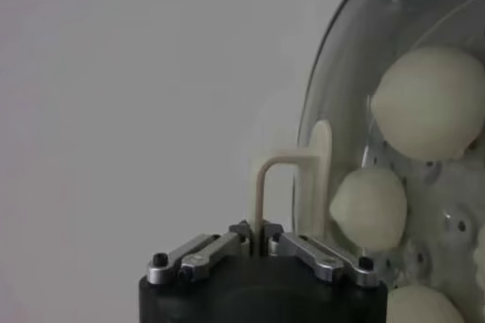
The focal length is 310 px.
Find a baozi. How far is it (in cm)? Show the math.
Location: (432, 104)
Edges: (404, 156), (459, 50)
Span in the image = √((459 − 404)² + (156 − 50)²) = 119 px
Actual span ≈ 7.5 cm
Depth = focal length × actual span ÷ span in the image = 310 × 7.5 ÷ 119 = 19.5 cm
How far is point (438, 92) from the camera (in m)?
0.190
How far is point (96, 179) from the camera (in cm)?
48.4
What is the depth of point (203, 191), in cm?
50.4
